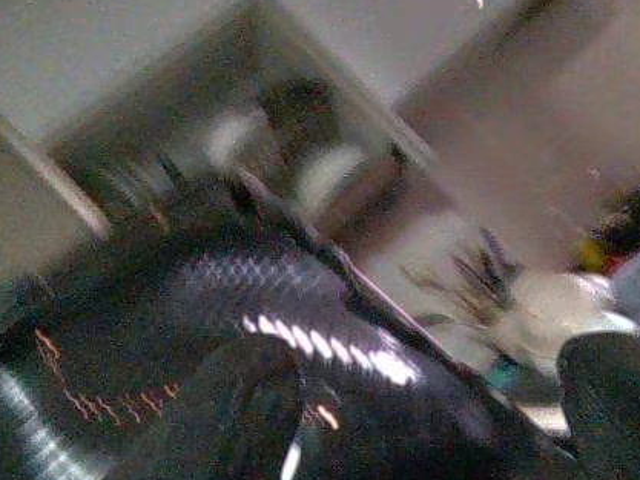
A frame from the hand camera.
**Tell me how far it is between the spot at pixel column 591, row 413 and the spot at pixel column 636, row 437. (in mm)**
15

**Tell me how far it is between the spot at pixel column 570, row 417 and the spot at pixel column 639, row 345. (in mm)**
17

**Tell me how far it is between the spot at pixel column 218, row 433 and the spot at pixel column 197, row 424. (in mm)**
4

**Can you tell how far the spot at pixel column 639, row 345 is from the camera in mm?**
86

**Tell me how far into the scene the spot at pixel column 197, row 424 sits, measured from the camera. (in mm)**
73

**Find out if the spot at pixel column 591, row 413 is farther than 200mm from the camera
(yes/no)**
No.

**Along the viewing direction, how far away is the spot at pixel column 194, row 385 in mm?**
83

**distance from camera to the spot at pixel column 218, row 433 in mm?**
70

